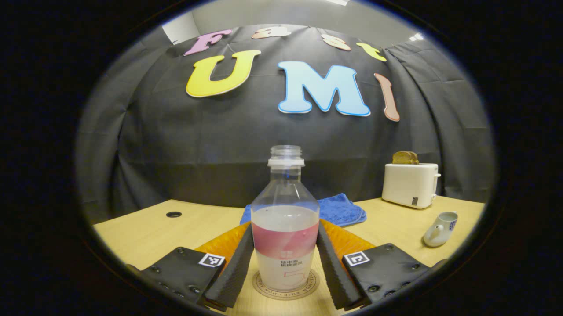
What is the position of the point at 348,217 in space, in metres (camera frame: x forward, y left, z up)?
(0.323, -0.180, -0.177)

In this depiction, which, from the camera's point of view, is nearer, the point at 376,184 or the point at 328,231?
the point at 328,231

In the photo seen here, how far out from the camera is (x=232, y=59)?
44.4 centimetres

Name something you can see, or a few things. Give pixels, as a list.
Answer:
- water bottle [285, 228]
- round coaster [264, 287]

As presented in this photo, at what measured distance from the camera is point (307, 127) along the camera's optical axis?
458 mm

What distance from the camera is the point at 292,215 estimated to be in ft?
0.322

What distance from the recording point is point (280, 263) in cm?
9.4

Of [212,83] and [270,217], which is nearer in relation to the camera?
[270,217]

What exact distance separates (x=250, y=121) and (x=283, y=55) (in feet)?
1.322

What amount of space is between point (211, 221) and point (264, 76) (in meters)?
0.601

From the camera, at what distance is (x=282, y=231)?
0.093m

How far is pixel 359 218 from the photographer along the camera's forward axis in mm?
313

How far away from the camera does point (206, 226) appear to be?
299 mm

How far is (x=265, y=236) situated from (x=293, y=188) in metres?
0.052

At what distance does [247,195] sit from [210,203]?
0.153 meters

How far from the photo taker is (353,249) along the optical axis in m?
0.072

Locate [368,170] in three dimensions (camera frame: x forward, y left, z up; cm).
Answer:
(48.1, -34.1, -4.9)
